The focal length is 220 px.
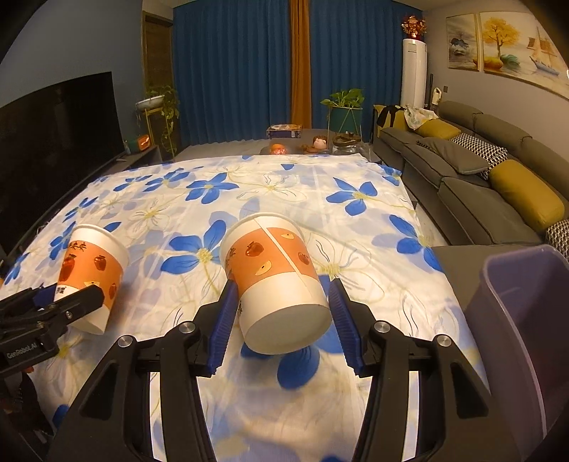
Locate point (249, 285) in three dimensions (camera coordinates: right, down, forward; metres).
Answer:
(-0.017, 0.028, 0.112)

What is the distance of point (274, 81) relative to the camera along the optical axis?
97.20 inches

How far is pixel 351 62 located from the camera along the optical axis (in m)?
2.21

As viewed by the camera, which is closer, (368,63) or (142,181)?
(142,181)

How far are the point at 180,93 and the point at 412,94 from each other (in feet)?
10.84

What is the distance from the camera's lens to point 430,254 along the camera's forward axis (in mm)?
215

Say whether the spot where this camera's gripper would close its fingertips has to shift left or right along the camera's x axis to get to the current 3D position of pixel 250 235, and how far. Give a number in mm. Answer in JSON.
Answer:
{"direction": "left", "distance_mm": 20}

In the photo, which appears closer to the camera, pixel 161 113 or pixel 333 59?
pixel 161 113

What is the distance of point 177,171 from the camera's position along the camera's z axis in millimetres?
436

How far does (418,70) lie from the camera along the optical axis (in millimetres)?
1873

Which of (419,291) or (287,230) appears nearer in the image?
(287,230)

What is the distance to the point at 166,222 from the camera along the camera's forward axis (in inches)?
11.02

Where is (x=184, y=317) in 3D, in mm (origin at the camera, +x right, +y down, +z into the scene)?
(-86, 74, 167)

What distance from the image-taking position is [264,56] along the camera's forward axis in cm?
224.8

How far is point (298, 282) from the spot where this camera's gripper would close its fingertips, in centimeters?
2.5

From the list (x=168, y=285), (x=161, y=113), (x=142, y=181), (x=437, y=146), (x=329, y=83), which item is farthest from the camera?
(x=329, y=83)

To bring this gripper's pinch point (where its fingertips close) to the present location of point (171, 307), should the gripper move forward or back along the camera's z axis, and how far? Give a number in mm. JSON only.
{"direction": "forward", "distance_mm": 45}

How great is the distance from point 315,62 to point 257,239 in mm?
3148

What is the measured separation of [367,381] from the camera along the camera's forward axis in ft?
0.40

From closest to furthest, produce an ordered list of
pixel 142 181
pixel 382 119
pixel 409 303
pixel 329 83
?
pixel 409 303, pixel 142 181, pixel 382 119, pixel 329 83

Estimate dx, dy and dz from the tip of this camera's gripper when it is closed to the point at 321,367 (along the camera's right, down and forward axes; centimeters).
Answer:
(2.6, 6.0, 0.5)

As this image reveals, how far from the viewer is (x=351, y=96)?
1057 mm

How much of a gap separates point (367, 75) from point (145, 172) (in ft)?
10.19

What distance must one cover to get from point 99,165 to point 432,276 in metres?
2.06

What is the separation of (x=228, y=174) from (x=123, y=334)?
32.4cm

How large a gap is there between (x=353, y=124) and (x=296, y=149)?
13.92 inches

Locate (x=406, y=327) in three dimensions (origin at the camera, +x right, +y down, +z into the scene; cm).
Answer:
(10.4, 8.0, 15.1)
